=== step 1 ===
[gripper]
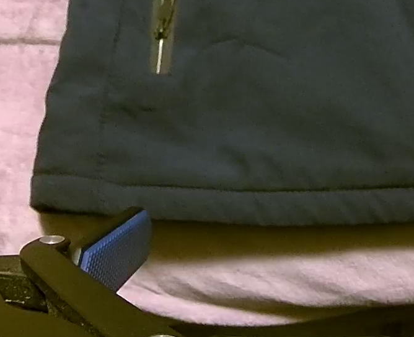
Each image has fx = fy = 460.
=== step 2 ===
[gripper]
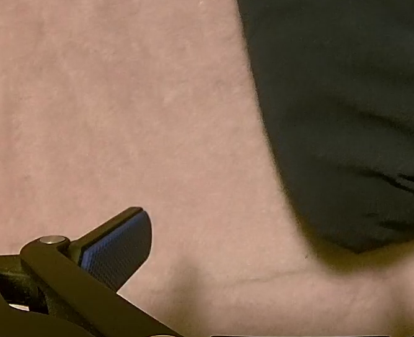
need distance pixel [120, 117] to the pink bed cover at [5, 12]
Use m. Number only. 0.114
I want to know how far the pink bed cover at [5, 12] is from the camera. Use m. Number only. 0.278
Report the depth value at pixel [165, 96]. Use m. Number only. 0.258
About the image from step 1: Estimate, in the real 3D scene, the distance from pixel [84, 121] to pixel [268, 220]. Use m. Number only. 0.123
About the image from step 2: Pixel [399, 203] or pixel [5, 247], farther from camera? pixel [5, 247]
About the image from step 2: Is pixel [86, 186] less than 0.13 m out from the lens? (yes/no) No.
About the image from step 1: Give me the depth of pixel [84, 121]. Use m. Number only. 0.271
